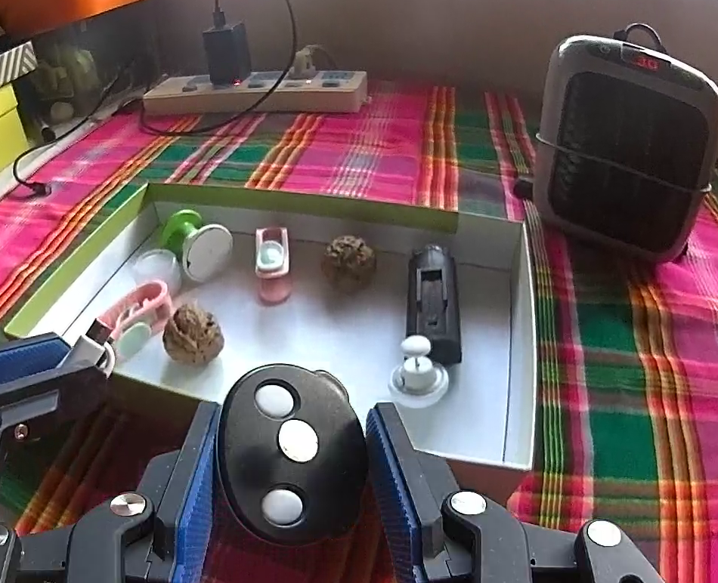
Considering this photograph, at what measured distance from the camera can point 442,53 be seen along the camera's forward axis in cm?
52.5

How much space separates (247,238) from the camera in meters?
0.288

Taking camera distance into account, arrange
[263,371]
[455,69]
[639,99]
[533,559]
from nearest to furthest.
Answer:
[533,559], [263,371], [639,99], [455,69]

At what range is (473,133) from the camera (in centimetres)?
42.1

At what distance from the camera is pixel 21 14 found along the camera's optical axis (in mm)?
409

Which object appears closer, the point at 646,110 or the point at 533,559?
the point at 533,559

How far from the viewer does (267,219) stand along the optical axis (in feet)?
0.921

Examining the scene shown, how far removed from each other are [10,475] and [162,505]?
161mm

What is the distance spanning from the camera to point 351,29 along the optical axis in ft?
1.750

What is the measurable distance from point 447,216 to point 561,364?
3.95 inches

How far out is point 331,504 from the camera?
104 mm

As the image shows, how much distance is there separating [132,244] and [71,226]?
86mm

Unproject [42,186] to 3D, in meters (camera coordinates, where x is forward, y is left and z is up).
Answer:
(0.348, 0.286, 0.099)

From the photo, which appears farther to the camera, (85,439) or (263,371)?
(85,439)

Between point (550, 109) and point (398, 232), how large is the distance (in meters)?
0.125

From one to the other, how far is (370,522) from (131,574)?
0.391ft

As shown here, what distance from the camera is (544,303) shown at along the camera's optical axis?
0.822ft

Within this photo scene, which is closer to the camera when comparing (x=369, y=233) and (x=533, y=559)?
(x=533, y=559)

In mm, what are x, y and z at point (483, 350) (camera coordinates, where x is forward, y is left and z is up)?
(222, -61, -29)

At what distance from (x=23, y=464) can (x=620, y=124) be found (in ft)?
1.196

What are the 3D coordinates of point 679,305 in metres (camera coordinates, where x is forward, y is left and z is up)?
(0.246, -0.207, -0.008)

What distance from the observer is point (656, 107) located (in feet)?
0.695

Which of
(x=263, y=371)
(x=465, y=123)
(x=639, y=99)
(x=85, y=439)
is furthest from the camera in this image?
(x=465, y=123)
